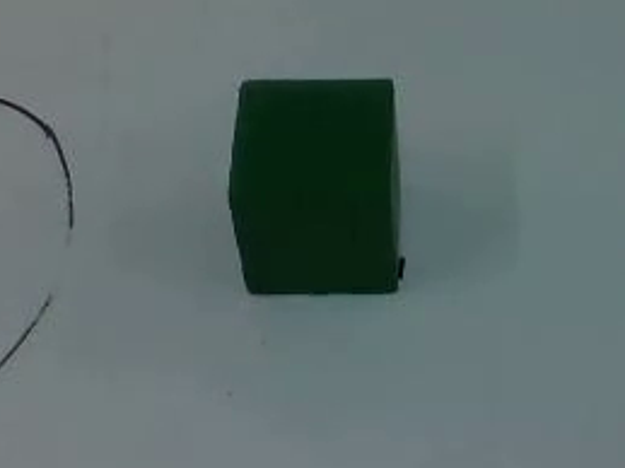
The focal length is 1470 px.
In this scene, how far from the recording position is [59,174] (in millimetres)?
518

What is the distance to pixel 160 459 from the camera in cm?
44.0

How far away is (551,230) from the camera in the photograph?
47.7cm

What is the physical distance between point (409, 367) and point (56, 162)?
0.152 m

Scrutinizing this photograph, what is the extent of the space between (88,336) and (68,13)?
0.154 m

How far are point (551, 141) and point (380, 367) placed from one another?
10.9 centimetres

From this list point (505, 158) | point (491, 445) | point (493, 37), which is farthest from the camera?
point (493, 37)

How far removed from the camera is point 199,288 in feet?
1.571

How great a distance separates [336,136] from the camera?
44.3 centimetres

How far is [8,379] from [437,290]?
13.5cm

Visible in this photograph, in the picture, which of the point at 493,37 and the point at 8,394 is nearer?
the point at 8,394

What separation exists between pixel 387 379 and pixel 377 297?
0.032 meters

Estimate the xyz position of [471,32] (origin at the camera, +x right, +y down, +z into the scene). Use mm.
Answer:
(59, -75, 541)

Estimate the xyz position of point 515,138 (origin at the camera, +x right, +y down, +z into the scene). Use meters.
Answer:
(0.070, -0.033, 0.505)

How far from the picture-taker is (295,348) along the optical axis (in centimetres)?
45.9

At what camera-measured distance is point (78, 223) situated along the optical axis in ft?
1.649

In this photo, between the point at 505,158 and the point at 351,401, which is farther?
the point at 505,158

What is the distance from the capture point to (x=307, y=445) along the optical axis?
0.437 m

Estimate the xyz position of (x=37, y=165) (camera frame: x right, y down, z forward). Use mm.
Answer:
(-94, -24, 522)

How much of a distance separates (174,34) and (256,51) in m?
0.033

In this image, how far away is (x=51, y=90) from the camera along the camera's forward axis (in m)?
0.545

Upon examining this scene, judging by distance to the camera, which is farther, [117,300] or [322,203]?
[117,300]

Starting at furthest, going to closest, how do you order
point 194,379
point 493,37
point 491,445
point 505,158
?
point 493,37, point 505,158, point 194,379, point 491,445
